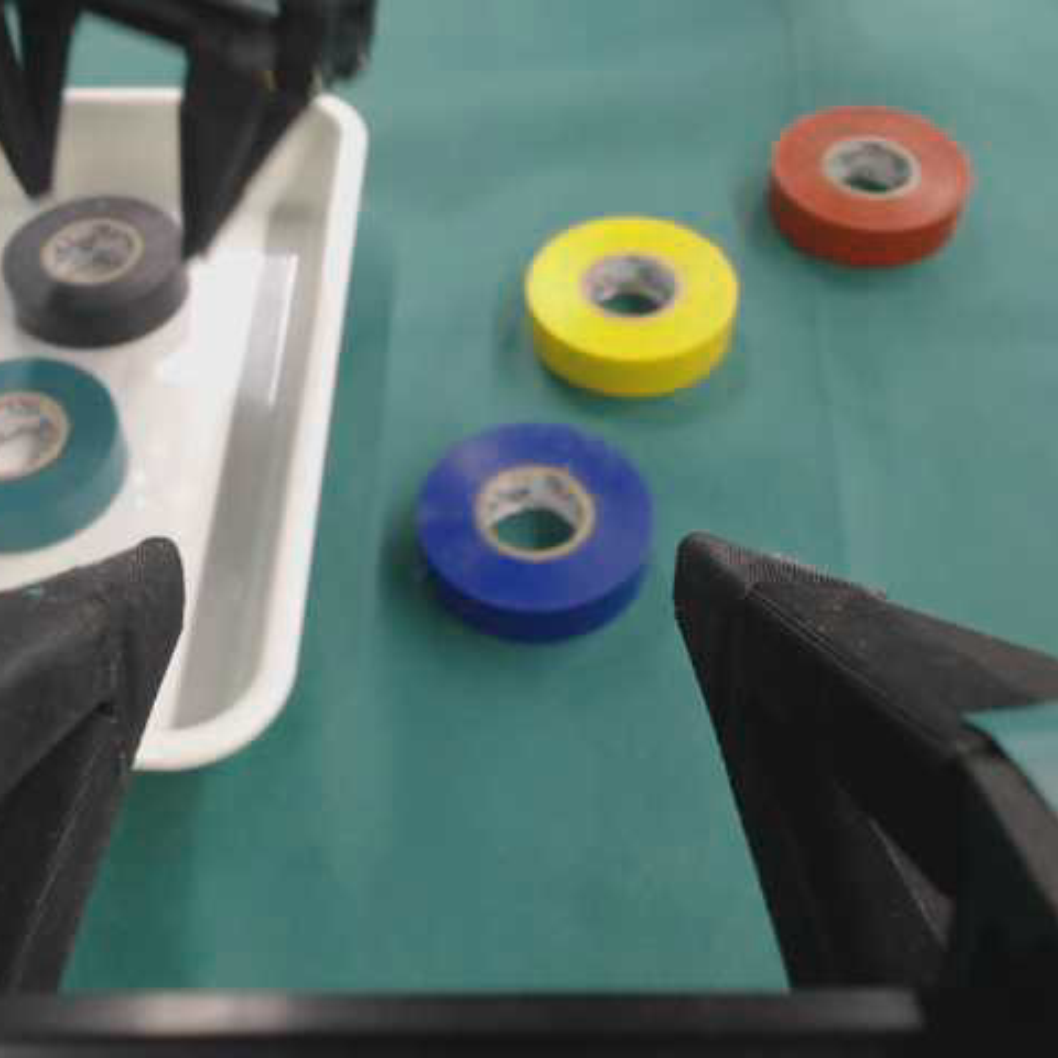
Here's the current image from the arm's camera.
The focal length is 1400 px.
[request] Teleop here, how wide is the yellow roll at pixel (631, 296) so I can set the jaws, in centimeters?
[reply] 7.3
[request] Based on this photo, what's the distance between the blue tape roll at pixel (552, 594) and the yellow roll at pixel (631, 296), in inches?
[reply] 5.9
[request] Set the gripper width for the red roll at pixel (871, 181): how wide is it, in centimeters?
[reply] 7.4
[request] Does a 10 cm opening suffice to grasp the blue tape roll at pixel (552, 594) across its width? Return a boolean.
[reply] true
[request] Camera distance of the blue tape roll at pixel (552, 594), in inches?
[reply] 16.6
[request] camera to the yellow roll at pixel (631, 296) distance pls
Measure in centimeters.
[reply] 52.3
